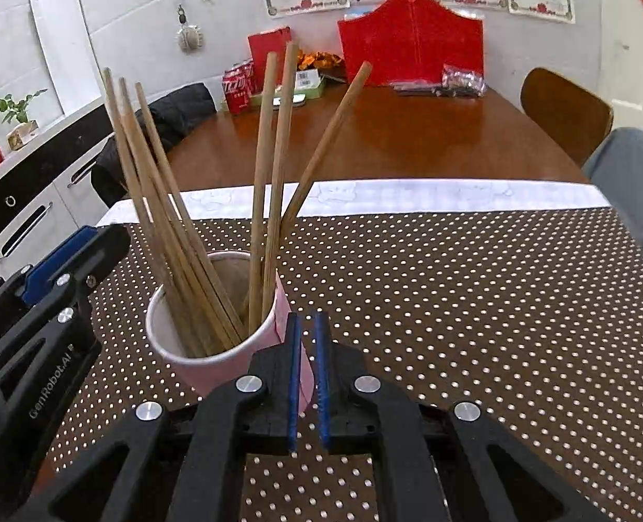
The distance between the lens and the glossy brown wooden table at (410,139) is 43.3 centimetres.
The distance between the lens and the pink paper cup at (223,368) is 11.9 centimetres.
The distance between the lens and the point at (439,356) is 20.5 centimetres.
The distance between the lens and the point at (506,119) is 46.6 centimetres.
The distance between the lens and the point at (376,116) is 52.3 centimetres.
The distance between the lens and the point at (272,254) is 14.6 centimetres.
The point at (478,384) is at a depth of 18.7 centimetres.
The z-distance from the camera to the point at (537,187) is 30.7 centimetres.
